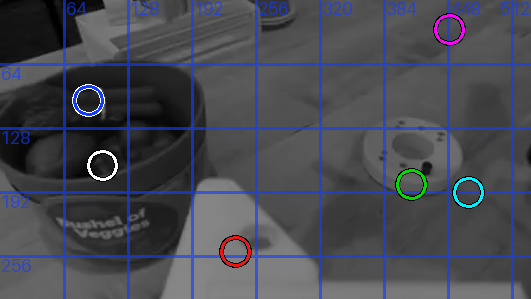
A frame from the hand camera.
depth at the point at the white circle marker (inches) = 13.0
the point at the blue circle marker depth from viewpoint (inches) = 13.6
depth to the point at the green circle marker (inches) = 14.8
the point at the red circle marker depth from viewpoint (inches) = 4.3
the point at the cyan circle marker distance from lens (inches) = 15.1
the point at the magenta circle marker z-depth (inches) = 24.0
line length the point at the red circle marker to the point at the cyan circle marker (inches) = 12.9
